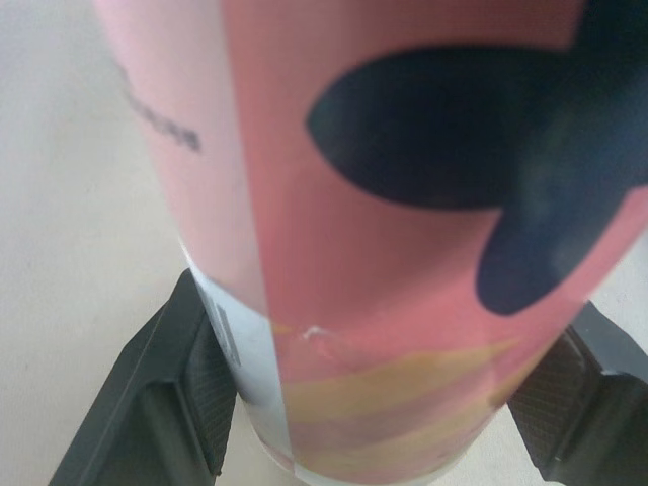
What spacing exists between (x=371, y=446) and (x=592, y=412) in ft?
0.11

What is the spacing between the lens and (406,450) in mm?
62

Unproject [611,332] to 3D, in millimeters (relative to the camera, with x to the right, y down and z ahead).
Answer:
(45, 14, 62)

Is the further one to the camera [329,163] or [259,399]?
[259,399]

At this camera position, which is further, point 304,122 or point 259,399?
point 259,399

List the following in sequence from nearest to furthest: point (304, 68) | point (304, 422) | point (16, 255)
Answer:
point (304, 68)
point (304, 422)
point (16, 255)

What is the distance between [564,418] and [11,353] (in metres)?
0.13

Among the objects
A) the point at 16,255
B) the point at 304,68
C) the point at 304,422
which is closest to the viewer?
the point at 304,68

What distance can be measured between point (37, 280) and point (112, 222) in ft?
0.09

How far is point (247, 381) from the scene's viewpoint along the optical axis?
0.06 meters

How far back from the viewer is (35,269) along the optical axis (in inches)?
4.48

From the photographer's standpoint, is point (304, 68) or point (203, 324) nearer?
point (304, 68)

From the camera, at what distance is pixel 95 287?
0.11m

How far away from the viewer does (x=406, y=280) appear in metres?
0.05

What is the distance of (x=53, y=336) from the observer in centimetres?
10.6

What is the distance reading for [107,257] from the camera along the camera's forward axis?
117 mm

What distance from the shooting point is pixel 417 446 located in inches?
2.44

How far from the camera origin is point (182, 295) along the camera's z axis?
0.07m

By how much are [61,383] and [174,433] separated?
0.203 ft

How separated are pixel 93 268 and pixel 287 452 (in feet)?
0.27

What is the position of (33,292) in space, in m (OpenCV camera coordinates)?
(-0.083, 0.014, 0.111)

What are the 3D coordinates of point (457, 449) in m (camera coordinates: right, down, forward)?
(0.023, 0.037, 0.070)

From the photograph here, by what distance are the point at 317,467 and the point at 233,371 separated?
2.2 centimetres
